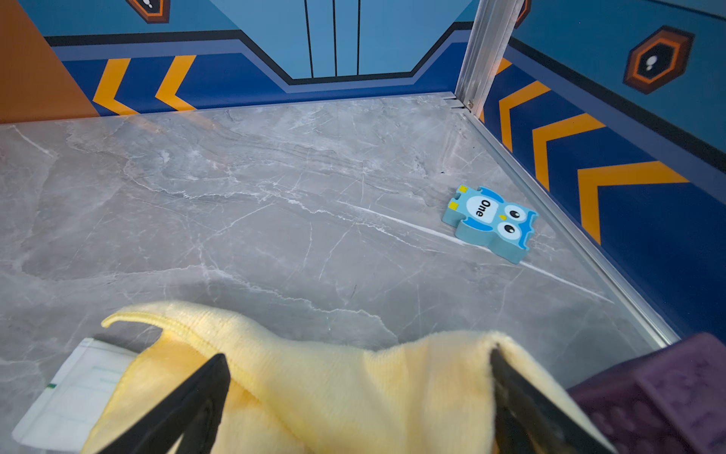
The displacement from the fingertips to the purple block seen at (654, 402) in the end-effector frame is 12.9 centimeters to the right, 2.7 centimeters down and 0.4 centimeters forward.
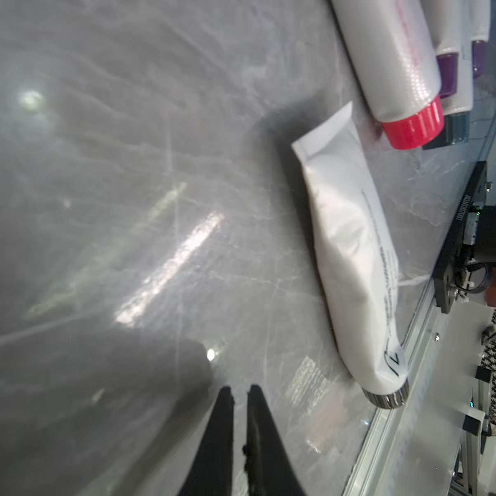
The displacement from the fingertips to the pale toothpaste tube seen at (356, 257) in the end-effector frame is 4.5 centimeters to the right, 3.4 centimeters up and 3.4 centimeters forward.
